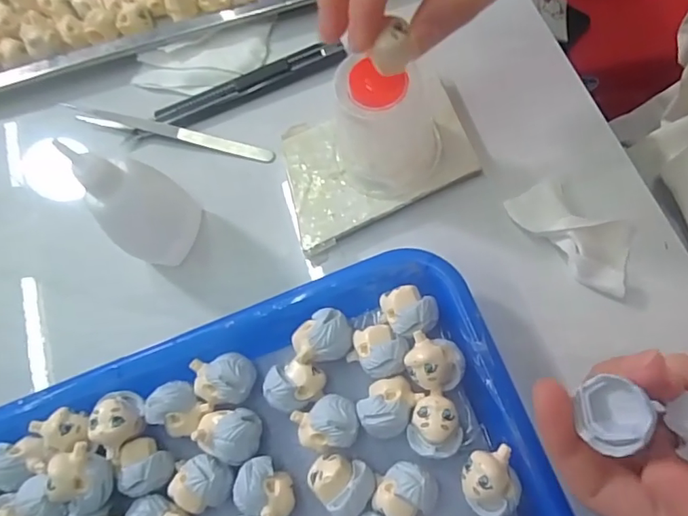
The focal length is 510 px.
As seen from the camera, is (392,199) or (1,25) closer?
(392,199)

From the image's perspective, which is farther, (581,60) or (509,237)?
(581,60)

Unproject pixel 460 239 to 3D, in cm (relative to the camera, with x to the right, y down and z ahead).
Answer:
(6.3, -1.0, 27.3)

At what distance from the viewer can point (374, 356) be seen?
22.8 cm

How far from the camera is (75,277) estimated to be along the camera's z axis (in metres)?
0.300

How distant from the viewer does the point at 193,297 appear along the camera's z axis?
28.7 centimetres

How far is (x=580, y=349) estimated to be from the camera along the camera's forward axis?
24.5 cm

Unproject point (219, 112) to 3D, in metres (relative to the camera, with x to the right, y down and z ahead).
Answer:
(-0.076, -0.089, 0.320)

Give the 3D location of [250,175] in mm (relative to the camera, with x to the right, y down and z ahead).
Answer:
(-55, -49, 307)

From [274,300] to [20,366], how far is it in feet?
0.513

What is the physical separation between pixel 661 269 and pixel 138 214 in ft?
0.866

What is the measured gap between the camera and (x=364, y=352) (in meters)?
0.235

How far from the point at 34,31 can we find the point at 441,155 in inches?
10.59

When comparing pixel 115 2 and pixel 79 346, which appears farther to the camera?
pixel 115 2

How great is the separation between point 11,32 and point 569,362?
403 millimetres

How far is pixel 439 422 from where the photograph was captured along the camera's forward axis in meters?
0.213

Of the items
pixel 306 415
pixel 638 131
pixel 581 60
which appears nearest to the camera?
pixel 306 415

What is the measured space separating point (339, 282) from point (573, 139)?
0.155 metres

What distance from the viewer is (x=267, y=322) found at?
250 millimetres

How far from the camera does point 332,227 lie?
278mm

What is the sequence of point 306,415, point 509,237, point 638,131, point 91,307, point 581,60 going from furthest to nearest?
point 581,60
point 638,131
point 91,307
point 509,237
point 306,415

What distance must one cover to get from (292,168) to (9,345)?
186mm

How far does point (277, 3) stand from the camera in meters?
0.323
